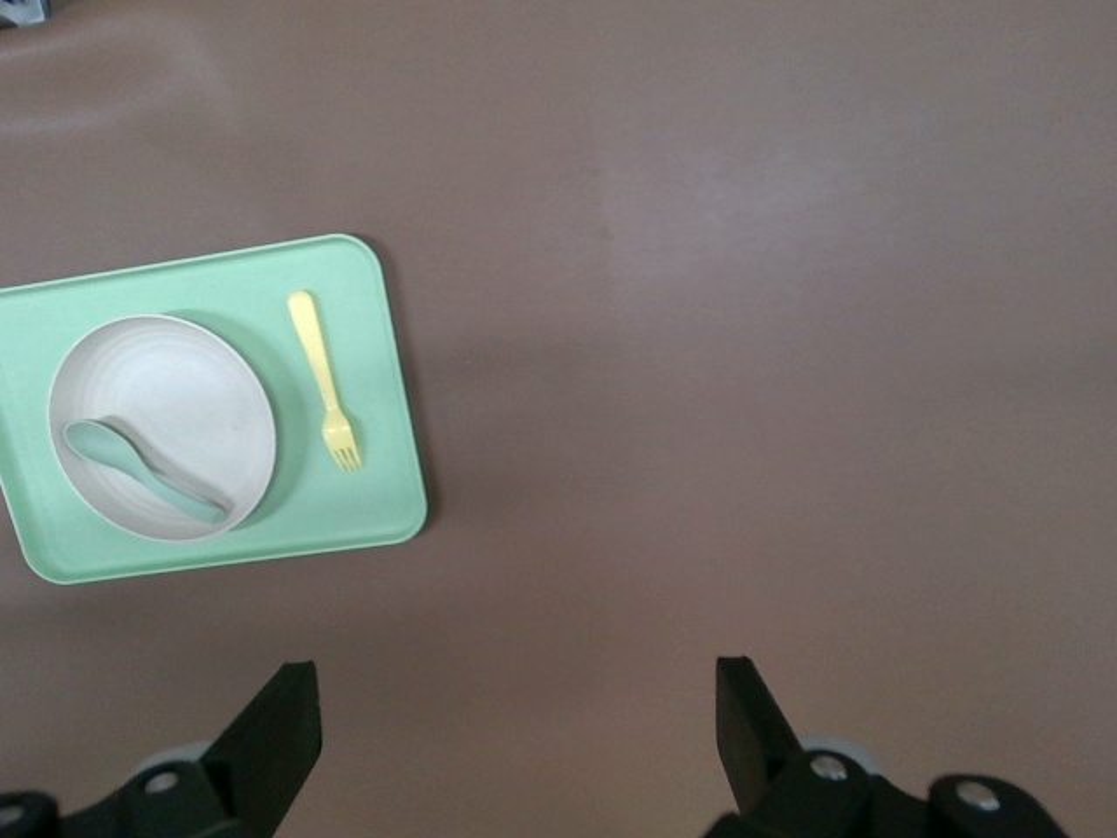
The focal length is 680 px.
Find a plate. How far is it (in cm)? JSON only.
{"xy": [173, 393], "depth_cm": 58.0}
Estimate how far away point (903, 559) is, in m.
0.583
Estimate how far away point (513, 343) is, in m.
0.562
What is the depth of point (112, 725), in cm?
66.1
